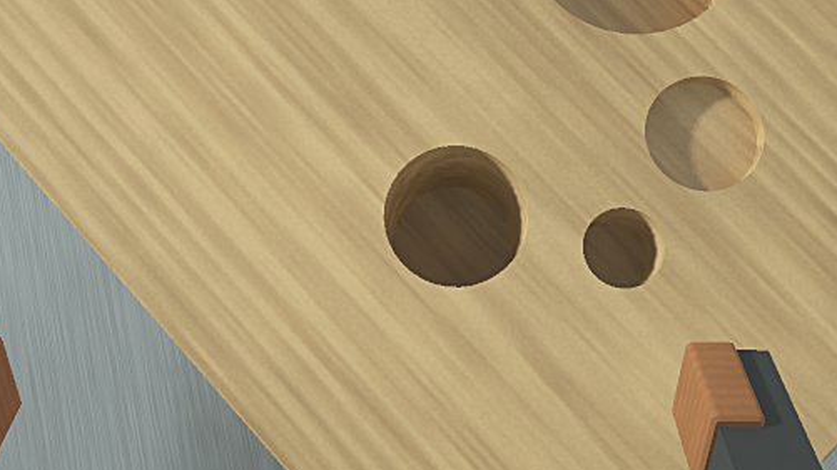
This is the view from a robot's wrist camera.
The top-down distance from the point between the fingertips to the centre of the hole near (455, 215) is 3.4 cm.
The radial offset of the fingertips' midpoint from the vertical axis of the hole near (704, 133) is 7.8 cm.
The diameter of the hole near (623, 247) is 1.5 cm.
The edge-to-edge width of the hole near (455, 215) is 2.7 cm.
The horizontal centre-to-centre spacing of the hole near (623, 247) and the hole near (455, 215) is 3.1 cm.
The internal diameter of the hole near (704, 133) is 2.2 cm.
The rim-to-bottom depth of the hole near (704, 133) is 0.4 cm.
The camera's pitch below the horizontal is 80 degrees.
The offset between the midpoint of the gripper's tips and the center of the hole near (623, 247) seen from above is 5.3 cm.
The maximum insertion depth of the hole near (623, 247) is 1.7 cm.
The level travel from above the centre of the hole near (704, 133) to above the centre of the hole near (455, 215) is 5.0 cm.
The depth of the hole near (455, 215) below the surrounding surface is 3.6 cm.
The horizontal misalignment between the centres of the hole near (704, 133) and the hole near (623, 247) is 2.7 cm.
